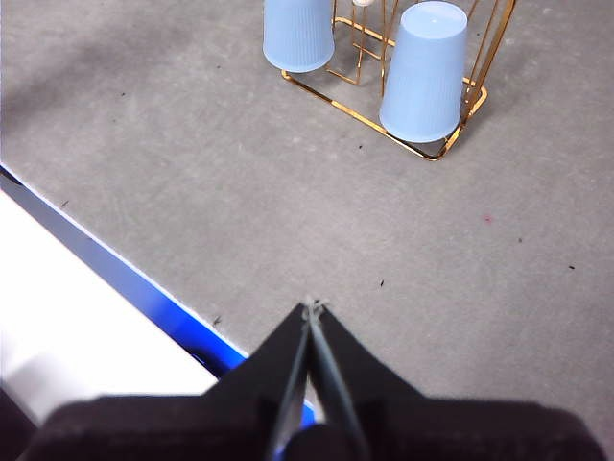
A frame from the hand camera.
(1) Camera distance of the rack at (467, 108) in inches? Answer in JSON.
Solution: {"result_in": 19.0}
(2) How far back from the lens is the point at (325, 440) in inches? Answer in JSON.
Solution: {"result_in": 3.0}
(3) What depth would a depth sensor at the camera report for the point at (131, 97) in inches? Answer in JSON.
Solution: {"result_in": 20.9}
(4) Tell me the distance from the viewpoint to the point at (415, 57). I need it in inches. Answer in JSON.
Solution: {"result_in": 14.9}
(5) Which sits further from the lens, the point at (209, 47) or the point at (592, 258)? Answer in JSON.
Solution: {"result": "point at (209, 47)"}
(6) Looking at this photo, what's the depth of the point at (213, 31) in inches? Answer in JSON.
Solution: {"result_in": 22.8}
